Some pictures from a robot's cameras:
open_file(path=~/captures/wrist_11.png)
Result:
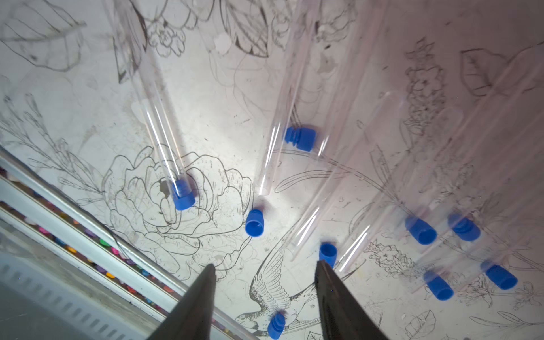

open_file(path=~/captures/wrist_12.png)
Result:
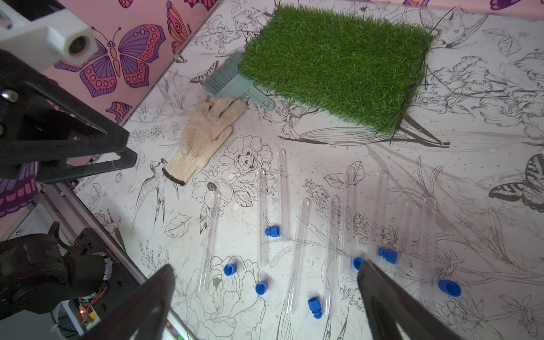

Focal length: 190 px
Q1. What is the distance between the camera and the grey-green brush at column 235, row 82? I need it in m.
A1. It's 0.445 metres away.

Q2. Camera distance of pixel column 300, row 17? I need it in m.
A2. The camera is 0.417 metres from pixel column 300, row 17.

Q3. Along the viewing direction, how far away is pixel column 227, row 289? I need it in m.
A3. 0.300 metres or so.

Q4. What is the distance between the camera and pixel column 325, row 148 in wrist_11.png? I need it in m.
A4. About 0.151 metres.

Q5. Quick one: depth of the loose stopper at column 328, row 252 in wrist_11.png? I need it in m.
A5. Somewhere near 0.173 metres.

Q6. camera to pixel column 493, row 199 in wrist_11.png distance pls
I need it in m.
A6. Around 0.165 metres.

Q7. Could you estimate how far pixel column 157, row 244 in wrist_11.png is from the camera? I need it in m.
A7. 0.183 metres, roughly.

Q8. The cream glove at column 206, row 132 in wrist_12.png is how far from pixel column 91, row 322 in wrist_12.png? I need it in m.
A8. Straight line: 0.364 metres.

